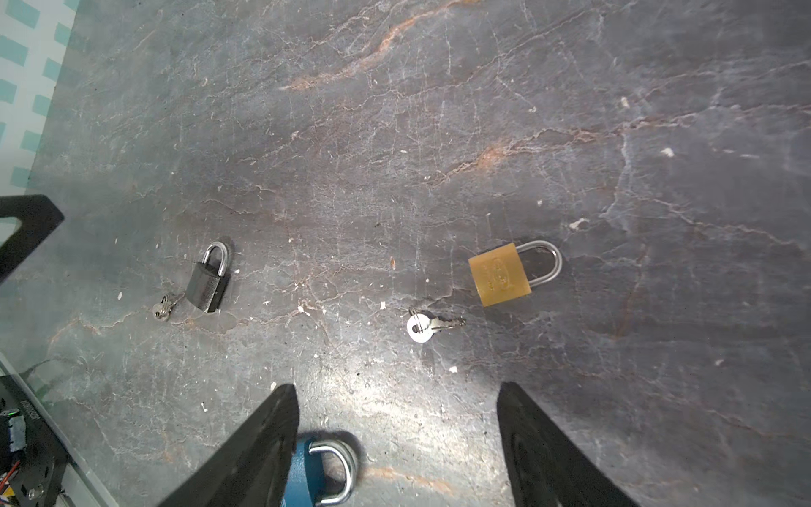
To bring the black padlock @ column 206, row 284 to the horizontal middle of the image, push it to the right.
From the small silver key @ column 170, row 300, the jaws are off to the right as seen in the photo.
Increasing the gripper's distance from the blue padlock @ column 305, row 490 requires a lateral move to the right.
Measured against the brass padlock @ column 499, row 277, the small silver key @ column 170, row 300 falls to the left in the image.
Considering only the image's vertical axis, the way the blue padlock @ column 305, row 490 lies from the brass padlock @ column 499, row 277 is down.
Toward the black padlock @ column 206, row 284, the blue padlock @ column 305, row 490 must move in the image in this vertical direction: up.
